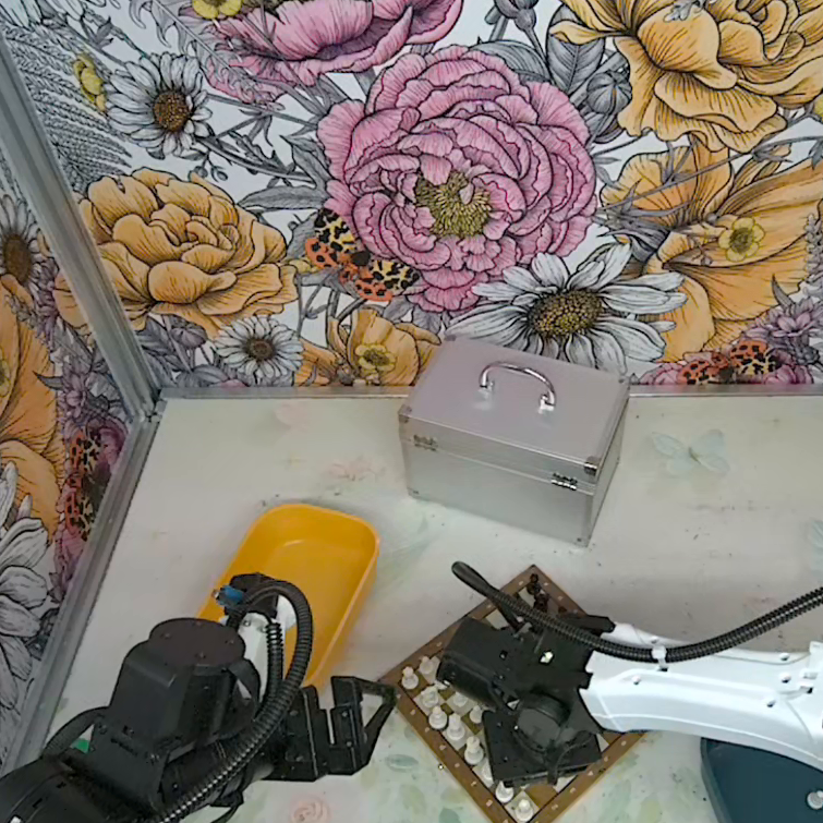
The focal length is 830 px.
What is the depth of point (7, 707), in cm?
93.9
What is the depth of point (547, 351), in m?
1.24
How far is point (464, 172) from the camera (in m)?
1.02
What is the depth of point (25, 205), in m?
0.99
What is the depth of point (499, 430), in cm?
99.2
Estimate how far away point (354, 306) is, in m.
1.18
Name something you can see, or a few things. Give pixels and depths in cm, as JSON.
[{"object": "silver aluminium case", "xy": [484, 430], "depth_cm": 99.3}]
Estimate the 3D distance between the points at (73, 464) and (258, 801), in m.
0.53
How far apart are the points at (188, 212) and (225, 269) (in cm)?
9.2
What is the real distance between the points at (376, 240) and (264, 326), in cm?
23.4
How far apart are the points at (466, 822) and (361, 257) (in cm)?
71.3
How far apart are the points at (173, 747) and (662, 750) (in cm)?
57.0
